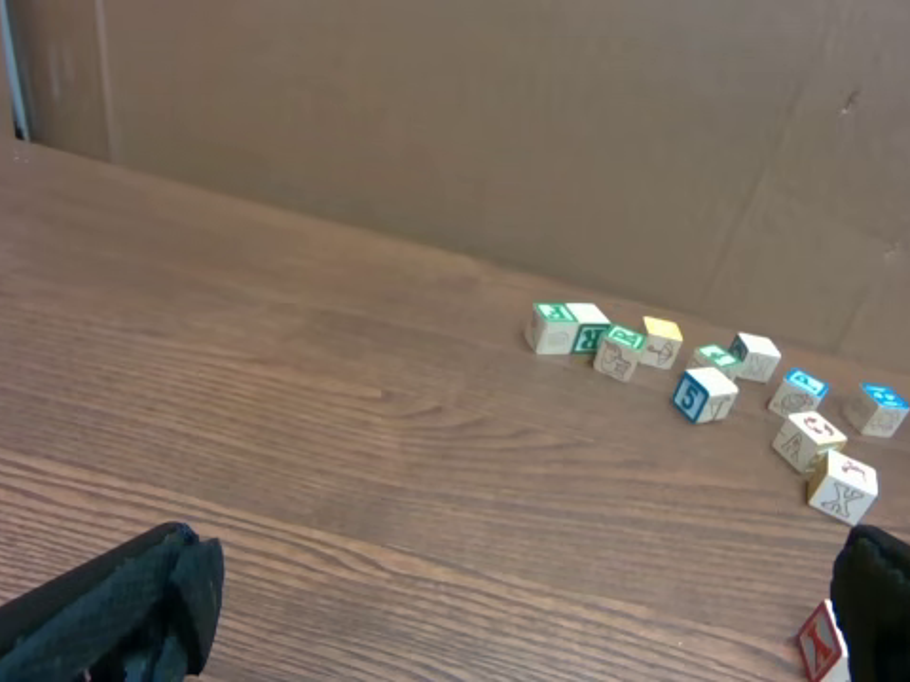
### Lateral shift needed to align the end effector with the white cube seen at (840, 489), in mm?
right 214 millimeters

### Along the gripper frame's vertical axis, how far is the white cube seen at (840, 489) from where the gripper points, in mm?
down 182 millimeters

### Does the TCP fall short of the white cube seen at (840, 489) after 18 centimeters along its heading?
yes

